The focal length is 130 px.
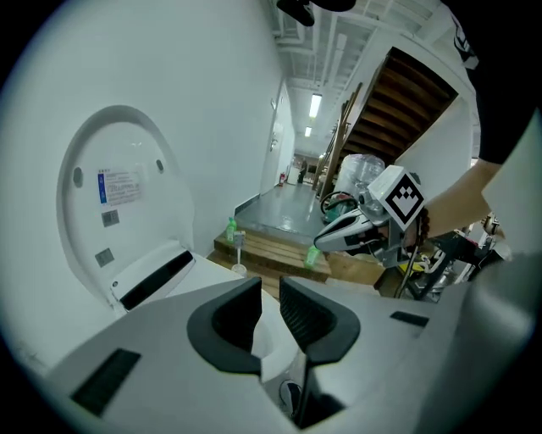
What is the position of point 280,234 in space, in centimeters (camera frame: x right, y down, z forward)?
(11.9, 21.7, 142.7)

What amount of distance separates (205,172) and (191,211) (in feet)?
1.393

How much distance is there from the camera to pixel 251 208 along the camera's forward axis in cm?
184.1

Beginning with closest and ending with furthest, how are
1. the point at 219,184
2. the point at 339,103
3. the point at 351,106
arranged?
the point at 219,184 → the point at 351,106 → the point at 339,103

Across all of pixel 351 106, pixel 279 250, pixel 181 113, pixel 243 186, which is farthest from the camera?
pixel 351 106

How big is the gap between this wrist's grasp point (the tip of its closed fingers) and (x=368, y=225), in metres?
0.156

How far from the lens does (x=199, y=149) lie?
0.657 m

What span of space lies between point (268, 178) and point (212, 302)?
8.905 feet

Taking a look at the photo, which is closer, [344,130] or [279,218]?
[279,218]

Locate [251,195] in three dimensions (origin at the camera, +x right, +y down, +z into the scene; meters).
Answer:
(-0.287, -0.299, 1.899)

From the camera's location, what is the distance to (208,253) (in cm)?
106.4

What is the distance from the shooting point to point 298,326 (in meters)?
0.077

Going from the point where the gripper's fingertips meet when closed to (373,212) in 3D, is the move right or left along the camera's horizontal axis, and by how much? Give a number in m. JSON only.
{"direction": "right", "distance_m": 0.158}

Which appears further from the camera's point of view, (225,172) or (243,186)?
(243,186)

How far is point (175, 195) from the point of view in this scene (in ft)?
1.449

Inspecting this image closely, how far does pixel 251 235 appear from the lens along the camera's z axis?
1365 mm

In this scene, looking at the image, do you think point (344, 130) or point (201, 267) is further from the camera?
point (344, 130)

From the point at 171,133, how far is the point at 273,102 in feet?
6.372

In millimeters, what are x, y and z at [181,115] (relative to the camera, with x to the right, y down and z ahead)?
(-419, -472, 441)

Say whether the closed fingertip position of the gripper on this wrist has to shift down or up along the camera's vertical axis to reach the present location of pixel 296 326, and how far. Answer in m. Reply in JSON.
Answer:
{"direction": "down", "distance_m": 0.032}

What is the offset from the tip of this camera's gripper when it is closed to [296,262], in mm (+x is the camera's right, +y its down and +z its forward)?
(232, 372, 989)

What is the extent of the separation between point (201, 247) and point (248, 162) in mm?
1086

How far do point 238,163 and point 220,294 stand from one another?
132.2 centimetres

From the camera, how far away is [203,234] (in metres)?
0.937

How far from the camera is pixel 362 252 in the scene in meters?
0.192

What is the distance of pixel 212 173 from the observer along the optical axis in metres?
0.863

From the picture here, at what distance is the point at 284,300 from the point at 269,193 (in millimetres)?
2923
